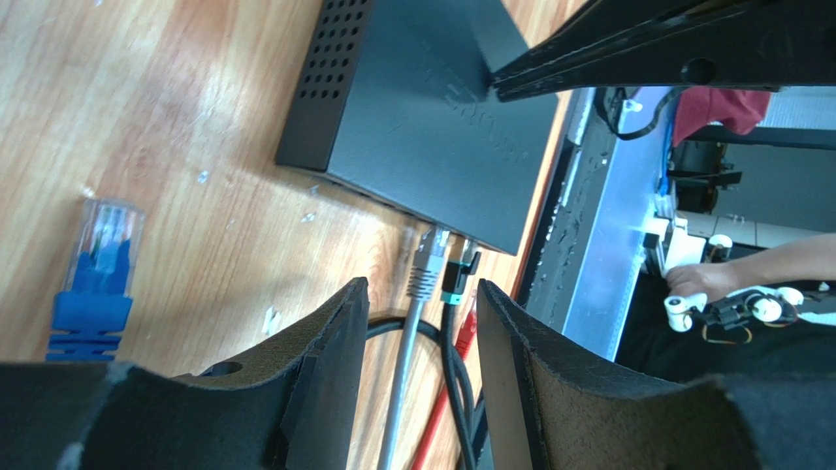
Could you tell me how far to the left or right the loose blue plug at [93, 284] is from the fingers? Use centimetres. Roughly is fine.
I need to move sideways to line up with the loose blue plug at [93, 284], and the move is 8 cm left.
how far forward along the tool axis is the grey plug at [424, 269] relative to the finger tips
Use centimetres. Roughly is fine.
Only counting the approach direction, the grey plug at [424, 269] is forward of the fingertip plane by 3 cm.
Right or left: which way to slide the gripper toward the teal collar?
To line up with the teal collar, the gripper must shift right.
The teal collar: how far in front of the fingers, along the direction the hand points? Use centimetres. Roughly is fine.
Along the gripper's pointing direction, the teal collar lies ahead of the fingertips by 4 cm.
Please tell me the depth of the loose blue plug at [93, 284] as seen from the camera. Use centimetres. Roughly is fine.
The loose blue plug at [93, 284] appears at a camera distance of 10 cm.
